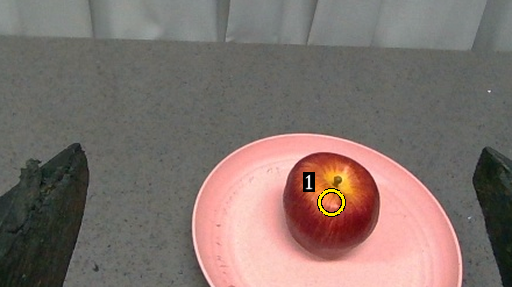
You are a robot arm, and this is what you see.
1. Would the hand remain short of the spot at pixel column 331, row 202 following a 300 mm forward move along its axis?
Nope.
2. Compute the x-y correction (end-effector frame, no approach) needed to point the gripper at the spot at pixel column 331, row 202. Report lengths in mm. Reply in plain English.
Move the gripper 65 mm right and 197 mm down.
